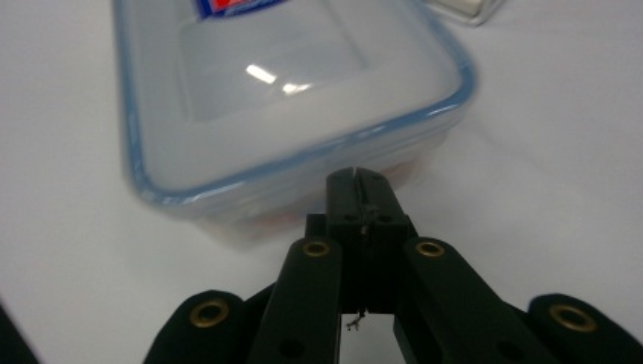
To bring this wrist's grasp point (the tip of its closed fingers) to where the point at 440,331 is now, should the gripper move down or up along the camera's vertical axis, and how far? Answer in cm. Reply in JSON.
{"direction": "down", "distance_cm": 1.9}

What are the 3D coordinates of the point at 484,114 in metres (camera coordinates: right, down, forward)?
(0.093, -0.038, 0.186)

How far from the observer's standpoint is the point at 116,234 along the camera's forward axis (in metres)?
0.171

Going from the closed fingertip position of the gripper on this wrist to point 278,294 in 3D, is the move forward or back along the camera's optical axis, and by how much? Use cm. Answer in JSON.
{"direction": "back", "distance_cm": 5.2}

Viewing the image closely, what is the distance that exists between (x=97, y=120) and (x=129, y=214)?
0.249ft

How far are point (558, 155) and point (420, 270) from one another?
0.493 ft

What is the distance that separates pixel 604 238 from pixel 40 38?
38.3 cm

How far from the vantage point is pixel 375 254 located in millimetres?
79

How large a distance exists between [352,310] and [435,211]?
96 mm

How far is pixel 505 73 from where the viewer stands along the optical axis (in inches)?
7.80

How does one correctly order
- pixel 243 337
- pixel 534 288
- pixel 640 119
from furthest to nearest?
pixel 640 119
pixel 534 288
pixel 243 337

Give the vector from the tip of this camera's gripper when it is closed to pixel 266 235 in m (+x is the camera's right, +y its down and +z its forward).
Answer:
(-0.036, 0.021, 0.052)

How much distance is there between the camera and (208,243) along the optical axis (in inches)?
6.49

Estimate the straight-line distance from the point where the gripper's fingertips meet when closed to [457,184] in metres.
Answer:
0.082

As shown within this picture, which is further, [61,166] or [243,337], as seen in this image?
[61,166]

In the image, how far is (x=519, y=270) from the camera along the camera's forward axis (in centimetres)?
14.7

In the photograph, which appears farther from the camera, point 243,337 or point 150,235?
point 150,235

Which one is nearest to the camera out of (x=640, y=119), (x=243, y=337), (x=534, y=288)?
(x=243, y=337)

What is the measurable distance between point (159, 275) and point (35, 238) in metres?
0.076

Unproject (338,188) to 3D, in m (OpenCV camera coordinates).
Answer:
(0.005, 0.002, 0.096)

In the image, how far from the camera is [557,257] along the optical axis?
0.148 m

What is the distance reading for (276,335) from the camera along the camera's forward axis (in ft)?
0.167

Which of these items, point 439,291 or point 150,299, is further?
point 150,299

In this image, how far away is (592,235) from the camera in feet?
0.495

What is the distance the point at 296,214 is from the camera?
0.538ft

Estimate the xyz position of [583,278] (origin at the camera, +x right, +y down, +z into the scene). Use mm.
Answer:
(115, 42, 143)

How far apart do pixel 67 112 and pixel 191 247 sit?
137mm
